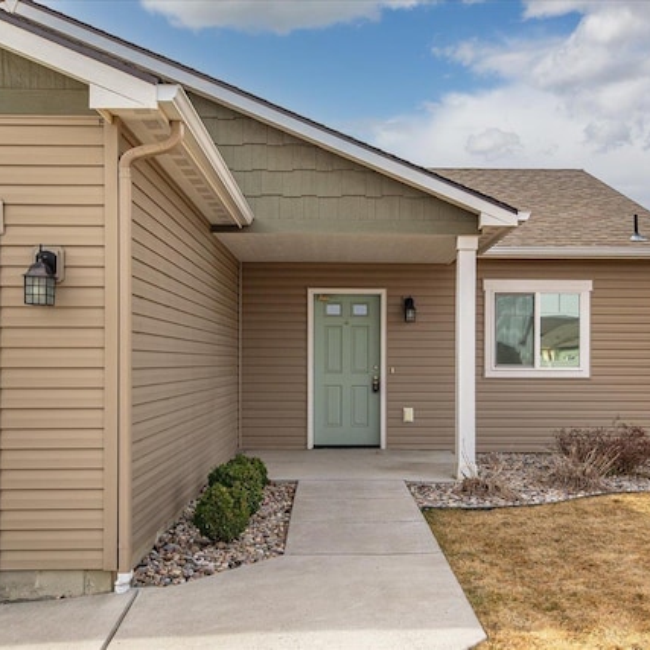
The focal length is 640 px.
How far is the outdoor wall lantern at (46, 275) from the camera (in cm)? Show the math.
Edges: (41, 245), (41, 306)
True size ~ 33.7 cm
Size in pixels = 306 - 245 = 61 px
Distance from the camera = focal length * true size / size in pixels = 640 * 33.7 / 61 = 353.6 cm
